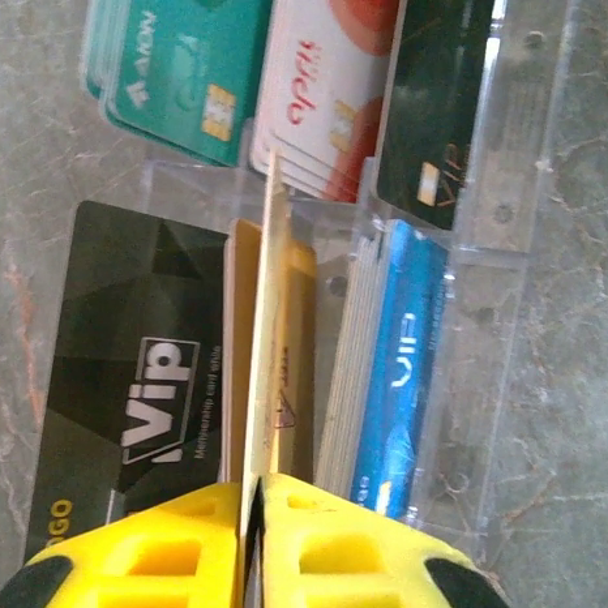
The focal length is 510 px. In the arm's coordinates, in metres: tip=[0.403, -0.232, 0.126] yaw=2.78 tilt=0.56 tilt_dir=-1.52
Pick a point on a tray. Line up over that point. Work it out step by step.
Tray: pixel (517, 196)
Going straight down, the gripper lands at: (286, 461)
Gap right in the picture ≈ 0.072 m
Gap up in the picture ≈ 0.080 m
Picture right, in the arm's axes = (cos(yaw), sin(yaw)) = (cos(2.78), sin(2.78)) = (-0.935, 0.354)
Picture up, in the arm's axes = (-sin(yaw), cos(yaw)) = (-0.354, -0.935)
Move = gap right × picture right + gap up × picture up = 0.072 × (-0.935, 0.354) + 0.080 × (-0.354, -0.935) = (-0.096, -0.049) m
Goal = tip + move = (0.403, -0.232) + (-0.096, -0.049) = (0.307, -0.281) m
Distance to move = √((-0.096)² + (-0.049)²) = 0.108 m
Lined up before moving (within 0.02 m)? 0.108 ≥ 0.02, so no
